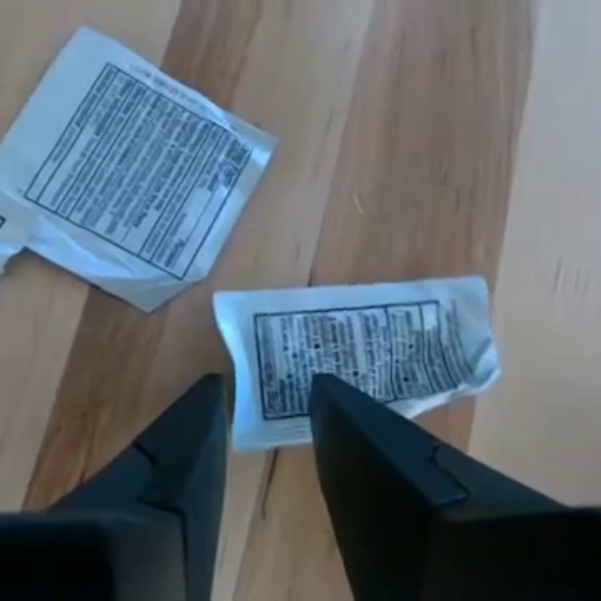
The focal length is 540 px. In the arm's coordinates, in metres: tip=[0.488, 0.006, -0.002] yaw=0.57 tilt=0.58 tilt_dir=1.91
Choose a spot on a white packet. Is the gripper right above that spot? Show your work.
White packet: pixel (368, 354)
Going straight down, the gripper lands at: (274, 392)
Gap right in the image ≈ 0.021 m
Gap up in the image ≈ 0.008 m
Image right, in the arm's axes = (cos(yaw), sin(yaw)) = (cos(0.57), sin(0.57)) = (0.842, 0.540)
Image up, in the arm's axes = (-sin(yaw), cos(yaw)) = (-0.540, 0.842)
Move = gap right × image right + gap up × image up = 0.021 × (0.842, 0.540) + 0.008 × (-0.540, 0.842) = (0.013, 0.018) m
Goal = tip + move = (0.488, 0.006) + (0.013, 0.018) = (0.501, 0.024) m
Length of the move = √(0.013² + 0.018²) = 0.022 m
Lined up (within 0.02 m)? 0.022 ≥ 0.02, so no
